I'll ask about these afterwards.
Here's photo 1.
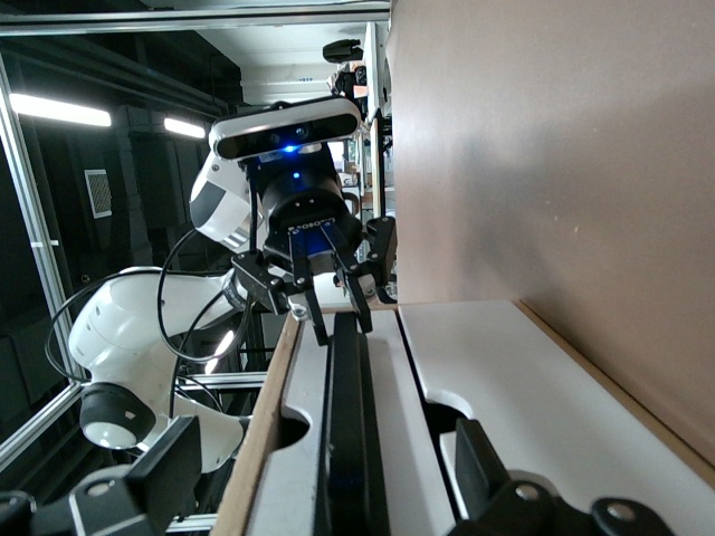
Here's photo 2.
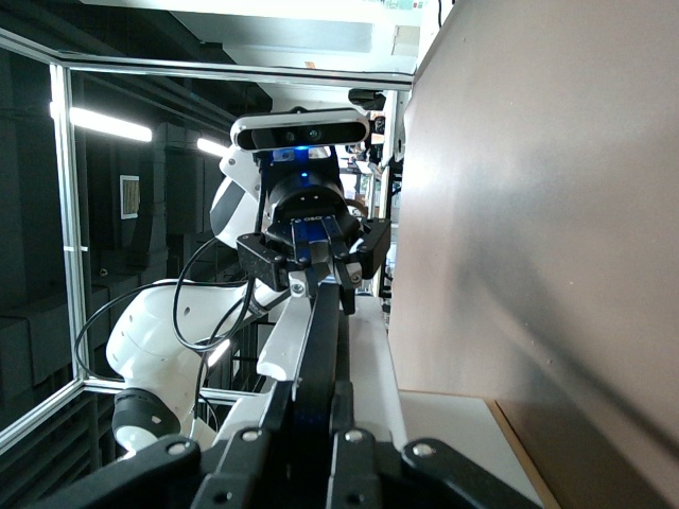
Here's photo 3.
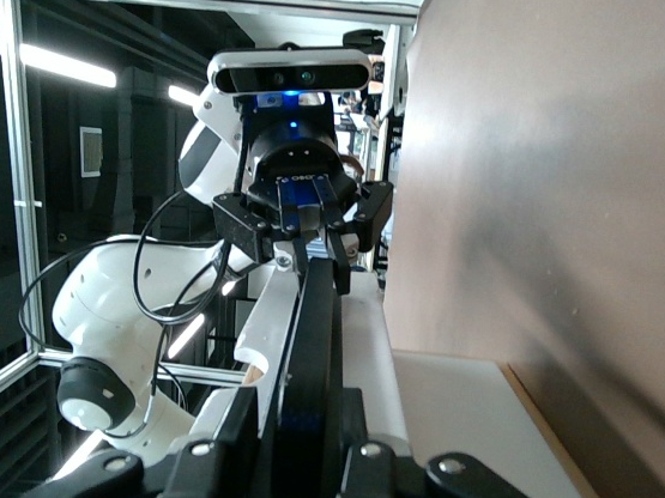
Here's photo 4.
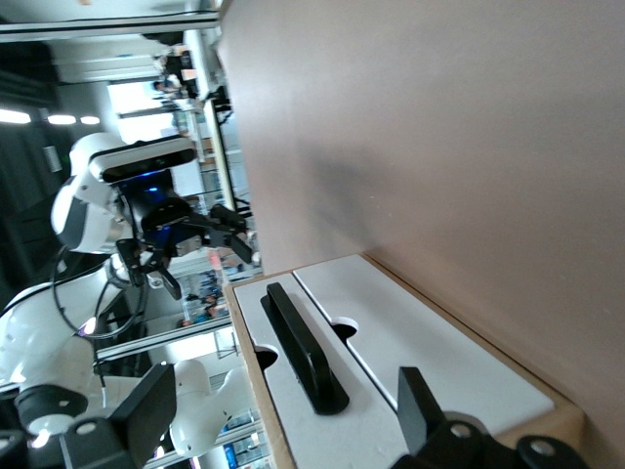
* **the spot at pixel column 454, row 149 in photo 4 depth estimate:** 31.1 centimeters
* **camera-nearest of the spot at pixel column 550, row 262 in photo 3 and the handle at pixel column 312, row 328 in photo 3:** the handle at pixel column 312, row 328 in photo 3
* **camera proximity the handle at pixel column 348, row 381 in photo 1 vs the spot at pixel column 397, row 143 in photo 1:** the handle at pixel column 348, row 381 in photo 1
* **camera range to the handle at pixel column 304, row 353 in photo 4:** 29.6 centimeters
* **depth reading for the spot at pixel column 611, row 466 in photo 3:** 23.3 centimeters
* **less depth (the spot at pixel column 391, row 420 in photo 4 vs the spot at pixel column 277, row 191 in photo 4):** the spot at pixel column 391, row 420 in photo 4
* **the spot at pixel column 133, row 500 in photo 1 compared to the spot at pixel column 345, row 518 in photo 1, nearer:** the spot at pixel column 133, row 500 in photo 1
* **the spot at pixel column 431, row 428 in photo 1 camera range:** 21.3 centimeters
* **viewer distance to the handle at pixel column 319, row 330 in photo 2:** 18.6 centimeters
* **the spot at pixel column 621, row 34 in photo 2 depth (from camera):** 23.8 centimeters
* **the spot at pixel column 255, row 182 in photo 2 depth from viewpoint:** 37.0 centimeters
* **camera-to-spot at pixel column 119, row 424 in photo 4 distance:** 11.3 centimeters
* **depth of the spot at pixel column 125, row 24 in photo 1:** 119.6 centimeters
